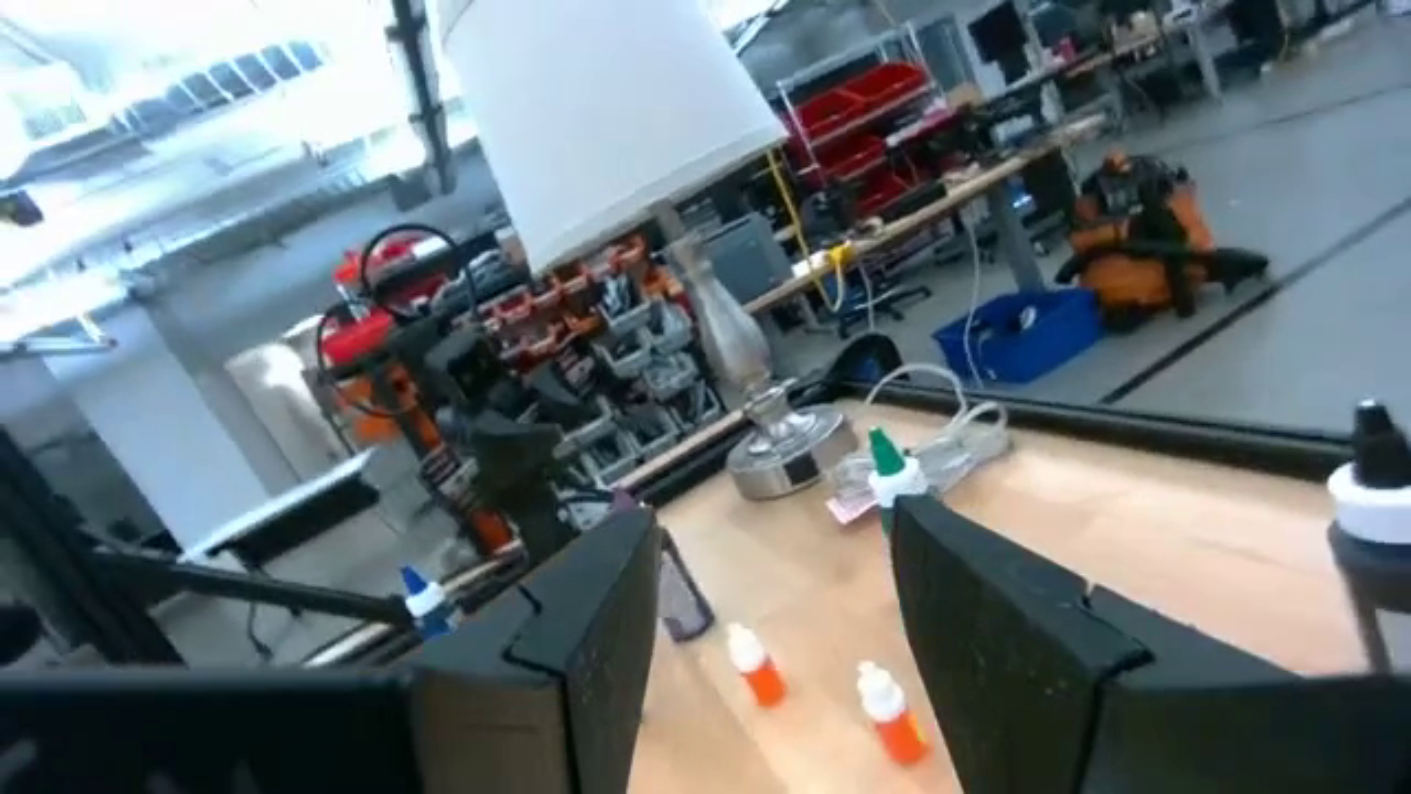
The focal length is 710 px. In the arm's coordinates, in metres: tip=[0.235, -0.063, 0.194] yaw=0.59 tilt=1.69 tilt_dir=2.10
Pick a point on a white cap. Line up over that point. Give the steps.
White cap: at (885, 698)
Going straight down, the gripper lands: below the image
Offset right in the image ~ -0.011 m
Offset up in the image ~ 0.174 m
Image right, in the arm's axes = (cos(yaw), sin(yaw)) = (cos(0.59), sin(0.59)) = (0.831, 0.556)
Image up, in the arm's axes = (-sin(yaw), cos(yaw)) = (-0.556, 0.831)
Move = offset right * image right + offset up * image up = -0.011 * (0.831, 0.556) + 0.174 * (-0.556, 0.831) = (-0.106, 0.138) m
Target = tip + move = (0.235, -0.063) + (-0.106, 0.138) = (0.129, 0.075) m
Distance to move = sqrt((-0.106)**2 + 0.138**2) = 0.174 m
Lined up to begin with (within 0.02 m)? 0.174 >= 0.02, so no
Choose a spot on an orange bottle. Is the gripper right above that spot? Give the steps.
Orange bottle: at (752, 660)
Going straight down, the gripper lands: below the image
Offset right in the image ~ -0.072 m
Offset up in the image ~ 0.245 m
Image right, in the arm's axes = (cos(yaw), sin(yaw)) = (cos(0.59), sin(0.59)) = (0.831, 0.556)
Image up, in the arm's axes = (-sin(yaw), cos(yaw)) = (-0.556, 0.831)
Move = offset right * image right + offset up * image up = -0.072 * (0.831, 0.556) + 0.245 * (-0.556, 0.831) = (-0.196, 0.164) m
Target = tip + move = (0.235, -0.063) + (-0.196, 0.164) = (0.039, 0.101) m
Distance to move = sqrt((-0.196)**2 + 0.164**2) = 0.256 m
Lined up (within 0.02 m)? 0.256 >= 0.02, so no
